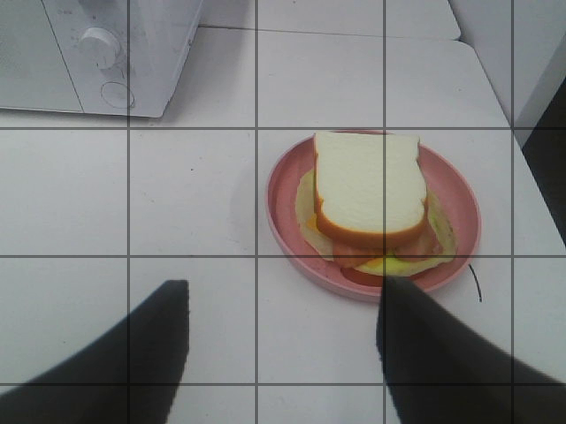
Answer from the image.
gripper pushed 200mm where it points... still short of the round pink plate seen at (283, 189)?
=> yep
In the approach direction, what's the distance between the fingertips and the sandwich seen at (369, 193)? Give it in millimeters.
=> 272mm
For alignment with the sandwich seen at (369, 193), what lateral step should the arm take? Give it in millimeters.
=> 83mm right
